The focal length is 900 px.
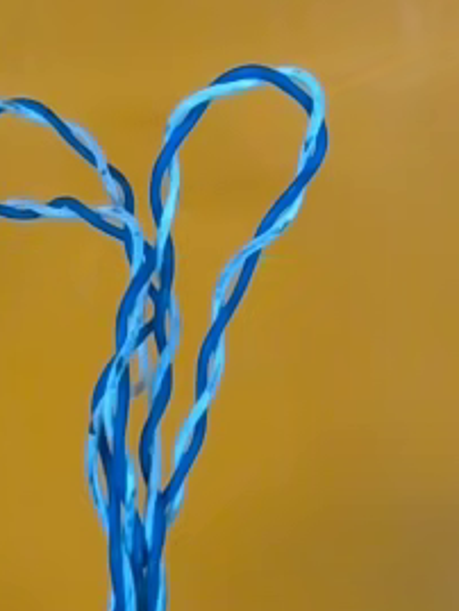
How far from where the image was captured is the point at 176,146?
137mm

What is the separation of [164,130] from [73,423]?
1.93 inches

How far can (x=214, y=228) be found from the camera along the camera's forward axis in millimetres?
141

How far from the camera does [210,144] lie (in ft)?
0.454

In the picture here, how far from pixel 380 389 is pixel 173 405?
3.4 cm

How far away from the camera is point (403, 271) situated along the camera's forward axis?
14.5 cm

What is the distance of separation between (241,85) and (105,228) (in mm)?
29

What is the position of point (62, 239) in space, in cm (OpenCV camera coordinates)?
(-2.6, -1.0, 13.9)

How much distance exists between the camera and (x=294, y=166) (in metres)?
0.140

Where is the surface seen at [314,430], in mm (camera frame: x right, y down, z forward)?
(14, 21, 150)

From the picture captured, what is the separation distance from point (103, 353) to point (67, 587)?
0.044 meters

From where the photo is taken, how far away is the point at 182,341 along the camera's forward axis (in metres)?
0.145

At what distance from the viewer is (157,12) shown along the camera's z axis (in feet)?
0.438

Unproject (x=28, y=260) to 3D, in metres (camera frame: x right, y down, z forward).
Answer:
(-0.032, -0.007, 0.140)

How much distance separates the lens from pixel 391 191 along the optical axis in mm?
142

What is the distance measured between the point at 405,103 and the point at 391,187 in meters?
0.012

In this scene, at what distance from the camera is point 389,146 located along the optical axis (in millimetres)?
141

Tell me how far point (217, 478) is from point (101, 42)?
71 mm
